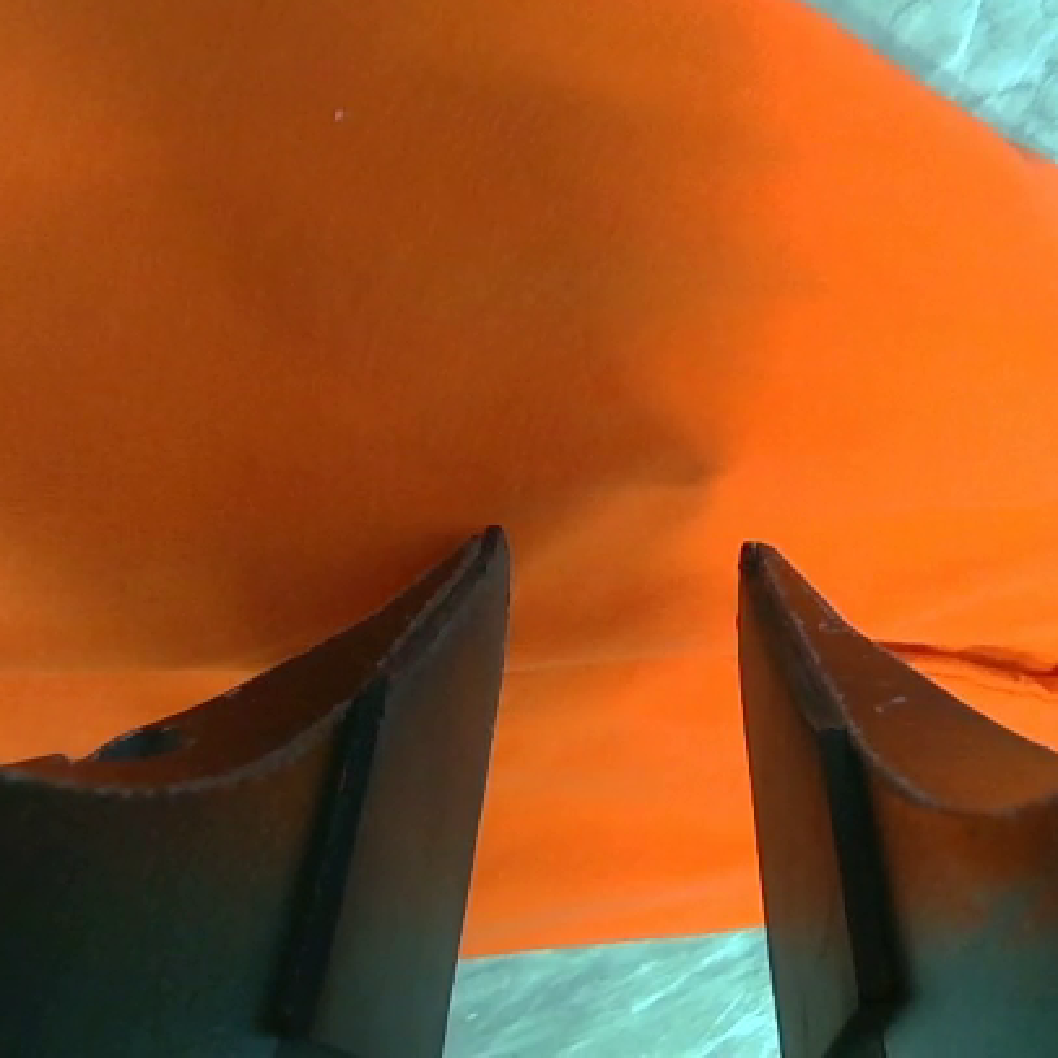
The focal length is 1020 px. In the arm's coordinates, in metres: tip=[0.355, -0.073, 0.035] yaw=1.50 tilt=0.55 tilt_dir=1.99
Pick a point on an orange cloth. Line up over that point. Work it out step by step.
Orange cloth: pixel (334, 198)
Going straight down, the gripper lands at: (585, 511)
Error right in the image ≈ -0.028 m
Error up in the image ≈ 0.055 m
Image right, in the arm's axes = (cos(yaw), sin(yaw)) = (cos(1.50), sin(1.50)) = (0.071, 0.997)
Image up, in the arm's axes = (-sin(yaw), cos(yaw)) = (-0.997, 0.071)
Move = error right · image right + error up · image up = -0.028 · (0.071, 0.997) + 0.055 · (-0.997, 0.071) = (-0.057, -0.024) m
Goal = tip + move = (0.355, -0.073) + (-0.057, -0.024) = (0.298, -0.097) m
Length of the move = √((-0.057)² + (-0.024)²) = 0.062 m
Lined up before moving (within 0.02 m)? 0.062 ≥ 0.02, so no
